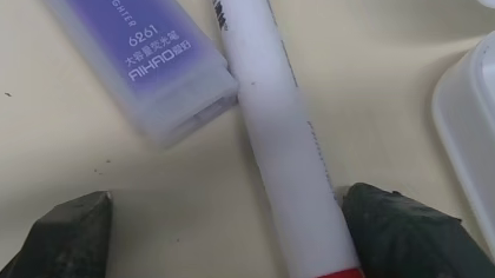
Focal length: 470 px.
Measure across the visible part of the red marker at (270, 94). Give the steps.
Actual span ≈ 1.4 cm
Endpoints: (240, 105), (297, 86)
Span in the image = √((297 - 240)² + (105 - 86)²) = 60 px
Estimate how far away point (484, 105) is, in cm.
10.0
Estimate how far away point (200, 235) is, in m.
0.104
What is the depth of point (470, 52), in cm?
10.7
